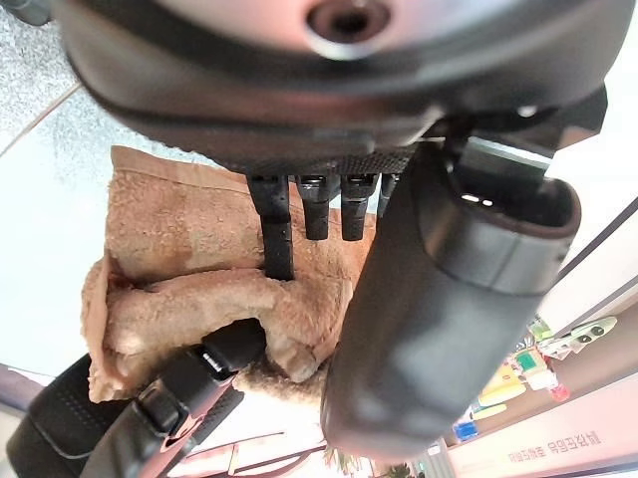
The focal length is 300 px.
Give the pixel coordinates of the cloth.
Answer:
(189, 288)

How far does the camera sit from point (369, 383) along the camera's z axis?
0.251 feet

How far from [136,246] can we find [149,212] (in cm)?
1.8

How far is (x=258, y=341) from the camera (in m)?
0.146

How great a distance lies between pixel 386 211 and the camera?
7.0 centimetres

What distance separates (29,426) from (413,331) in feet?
0.730

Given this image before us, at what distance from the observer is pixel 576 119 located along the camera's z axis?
0.175 ft

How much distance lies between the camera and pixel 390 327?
0.220 ft

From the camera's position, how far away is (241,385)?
15.6cm

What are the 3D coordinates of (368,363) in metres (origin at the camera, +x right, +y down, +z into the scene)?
(0.008, 0.028, 0.075)

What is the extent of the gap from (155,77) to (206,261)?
117 millimetres

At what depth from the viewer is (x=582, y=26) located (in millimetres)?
40

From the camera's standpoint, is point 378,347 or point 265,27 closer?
point 265,27

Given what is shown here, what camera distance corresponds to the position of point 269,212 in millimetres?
127

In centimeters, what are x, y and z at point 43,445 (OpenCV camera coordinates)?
(-15.6, 10.4, 15.6)

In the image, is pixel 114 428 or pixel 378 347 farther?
pixel 114 428

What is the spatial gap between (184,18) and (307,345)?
0.125 metres

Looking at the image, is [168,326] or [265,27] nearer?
[265,27]
